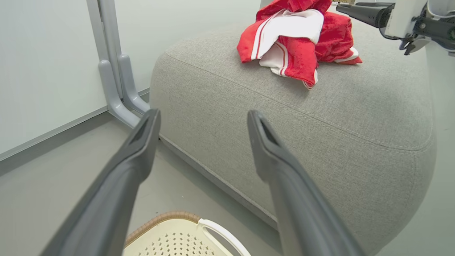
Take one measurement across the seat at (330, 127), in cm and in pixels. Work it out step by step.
Actual size ~ 52.1 cm
Edges: (153, 71), (434, 161)
Size in pixels = sqrt((434 - 153)**2 + (161 - 71)**2) = 295 px
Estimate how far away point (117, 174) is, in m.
0.07
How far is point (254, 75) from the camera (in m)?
0.39
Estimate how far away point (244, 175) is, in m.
0.41
